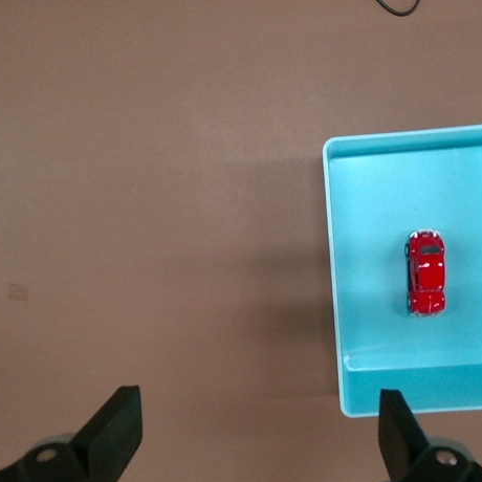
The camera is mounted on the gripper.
the toy @ (424,249) aperture needed: 4.5 centimeters.
viewer distance to the blue box: 52.8 centimeters.
physical length of the toy @ (424,249): 11.0 centimeters.
the toy @ (424,249) z distance from camera: 50.6 centimeters.
